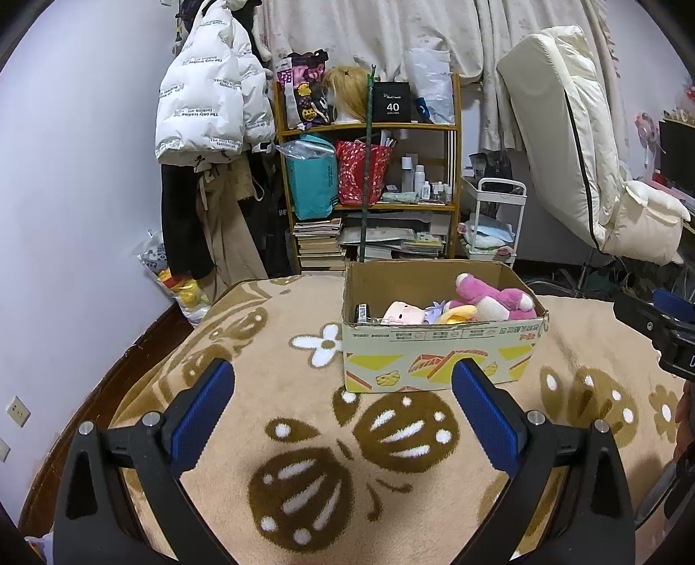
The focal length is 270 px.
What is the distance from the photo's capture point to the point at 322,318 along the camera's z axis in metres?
0.453

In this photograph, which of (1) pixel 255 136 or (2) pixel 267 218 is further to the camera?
(2) pixel 267 218

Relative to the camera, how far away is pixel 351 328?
0.260 meters

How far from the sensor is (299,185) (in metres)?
0.966

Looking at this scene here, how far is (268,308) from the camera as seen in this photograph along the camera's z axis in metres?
0.488

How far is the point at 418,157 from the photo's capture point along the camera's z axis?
114.1 cm

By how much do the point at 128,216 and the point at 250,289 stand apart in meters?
0.769

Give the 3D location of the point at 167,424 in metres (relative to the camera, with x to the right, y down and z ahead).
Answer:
(-0.054, 0.043, 0.060)

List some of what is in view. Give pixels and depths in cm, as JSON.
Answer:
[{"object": "yellow plush", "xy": [455, 313], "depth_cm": 27.0}, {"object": "pink plush", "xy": [496, 298], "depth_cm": 27.9}, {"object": "cardboard box", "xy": [439, 348], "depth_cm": 27.0}, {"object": "cluttered wooden shelf", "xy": [369, 173], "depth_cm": 95.8}, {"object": "rack", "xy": [420, 127], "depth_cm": 87.0}, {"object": "tan patterned blanket", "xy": [269, 348], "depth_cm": 39.4}]

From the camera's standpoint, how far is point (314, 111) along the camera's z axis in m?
0.884

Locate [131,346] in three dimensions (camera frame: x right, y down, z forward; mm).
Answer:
(-954, 282, 885)

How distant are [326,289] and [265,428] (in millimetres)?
313

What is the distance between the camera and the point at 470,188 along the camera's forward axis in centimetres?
89.0

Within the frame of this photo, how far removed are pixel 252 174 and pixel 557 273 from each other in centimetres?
167.3

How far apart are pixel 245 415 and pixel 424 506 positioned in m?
0.233

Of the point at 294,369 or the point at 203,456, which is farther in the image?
the point at 294,369

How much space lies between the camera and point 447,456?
23.4 cm

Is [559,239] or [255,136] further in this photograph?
[559,239]
